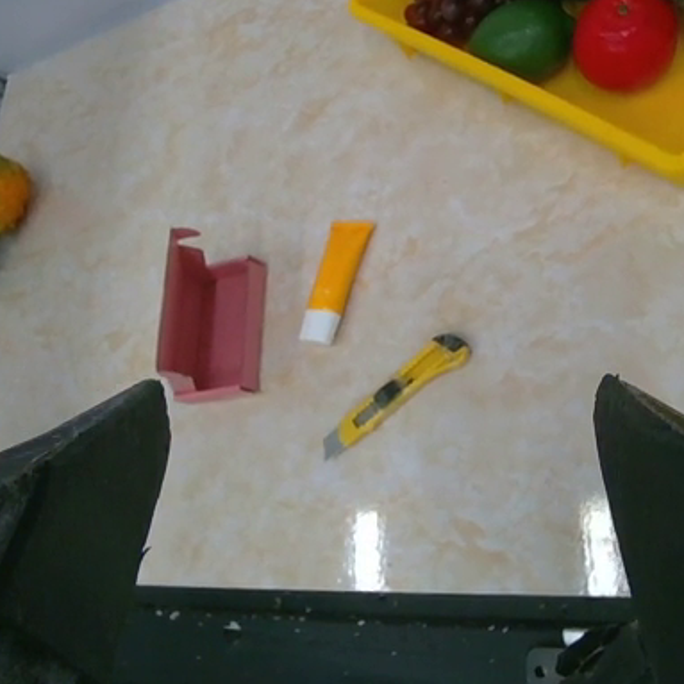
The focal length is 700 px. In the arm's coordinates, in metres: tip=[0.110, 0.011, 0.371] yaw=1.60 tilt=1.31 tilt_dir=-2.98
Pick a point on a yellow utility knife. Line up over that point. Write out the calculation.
Yellow utility knife: at (447, 352)
Going straight down, the gripper lands at: (650, 528)
Error right in the picture ≈ -0.132 m
Error up in the picture ≈ 0.135 m
Picture right, in the arm's axes = (cos(yaw), sin(yaw)) = (cos(1.60), sin(1.60)) = (-0.029, 1.000)
Picture up, in the arm's axes = (-sin(yaw), cos(yaw)) = (-1.000, -0.029)
Move = error right × picture right + error up × picture up = -0.132 × (-0.029, 1.000) + 0.135 × (-1.000, -0.029) = (-0.131, -0.136) m
New position = tip + move = (0.110, 0.011) + (-0.131, -0.136) = (-0.021, -0.125) m
Distance to move = √((-0.131)² + (-0.136)²) = 0.189 m
Lined up before the move (within 0.02 m)? 0.189 ≥ 0.02, so no
